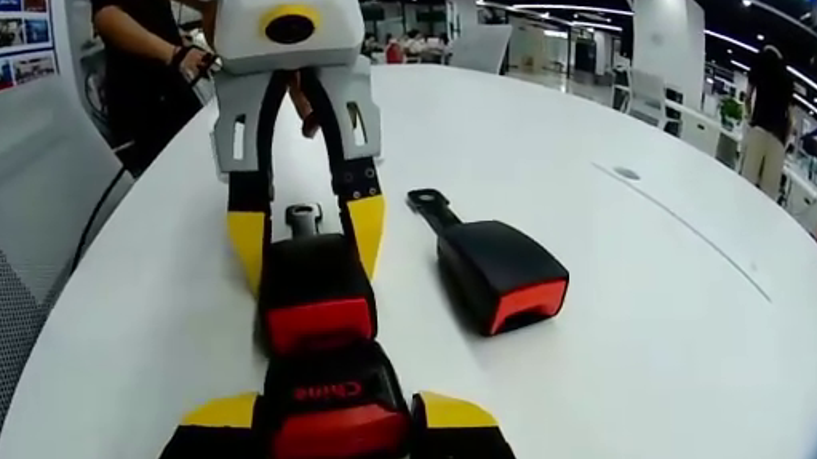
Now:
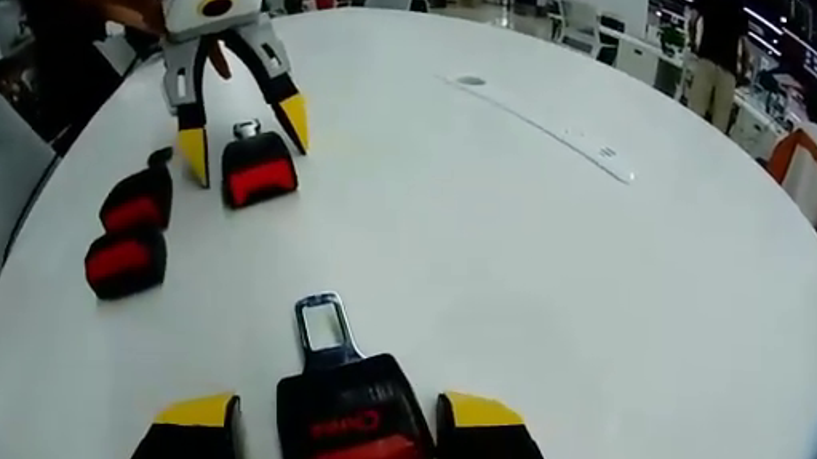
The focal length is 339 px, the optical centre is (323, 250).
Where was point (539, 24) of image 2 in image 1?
[597, 93]
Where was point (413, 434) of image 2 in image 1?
on the gripper
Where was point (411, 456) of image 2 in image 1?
on the gripper
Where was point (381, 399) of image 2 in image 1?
on the gripper
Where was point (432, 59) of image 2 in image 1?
[569, 139]
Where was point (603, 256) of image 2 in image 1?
out of view
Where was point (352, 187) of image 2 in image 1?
[606, 316]
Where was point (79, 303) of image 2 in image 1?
out of view
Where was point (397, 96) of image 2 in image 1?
[572, 185]
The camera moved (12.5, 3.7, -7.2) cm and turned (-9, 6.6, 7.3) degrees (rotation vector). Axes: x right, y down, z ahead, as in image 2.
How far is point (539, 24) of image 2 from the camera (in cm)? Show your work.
In image 1: (597, 93)
Lens distortion: too large to triangulate
Depth by eye ≈ 345.1 cm
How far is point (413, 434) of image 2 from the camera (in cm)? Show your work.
In image 1: it moves with the camera, so can't triangulate
Depth by eye ≈ 8.9 cm
